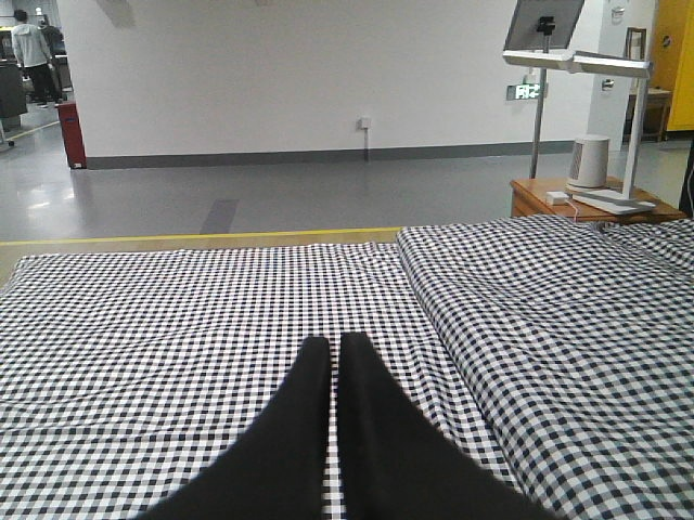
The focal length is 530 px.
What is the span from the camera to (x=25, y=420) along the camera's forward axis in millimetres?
835

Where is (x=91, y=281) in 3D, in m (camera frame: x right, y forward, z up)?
(-0.597, 1.324, -0.104)

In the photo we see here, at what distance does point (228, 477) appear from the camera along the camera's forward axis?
67 mm

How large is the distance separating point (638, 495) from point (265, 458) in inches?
25.31

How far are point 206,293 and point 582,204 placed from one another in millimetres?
1252

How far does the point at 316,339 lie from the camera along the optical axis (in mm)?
111

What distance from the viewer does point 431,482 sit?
0.066 metres

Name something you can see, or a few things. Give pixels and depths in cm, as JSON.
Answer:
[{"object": "side table", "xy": [534, 194], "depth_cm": 192.0}, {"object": "bed", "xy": [164, 314], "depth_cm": 114.8}]

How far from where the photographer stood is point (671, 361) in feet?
2.572

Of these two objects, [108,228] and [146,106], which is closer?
[108,228]

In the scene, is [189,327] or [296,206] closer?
[189,327]

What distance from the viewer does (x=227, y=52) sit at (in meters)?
4.575

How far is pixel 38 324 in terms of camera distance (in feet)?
3.704

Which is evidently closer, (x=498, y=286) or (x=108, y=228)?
(x=498, y=286)

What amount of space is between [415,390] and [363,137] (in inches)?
164.56

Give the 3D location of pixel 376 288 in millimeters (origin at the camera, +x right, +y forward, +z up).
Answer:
(95, 1234, -116)

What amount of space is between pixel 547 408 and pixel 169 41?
4.566m

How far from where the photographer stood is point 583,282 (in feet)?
3.482
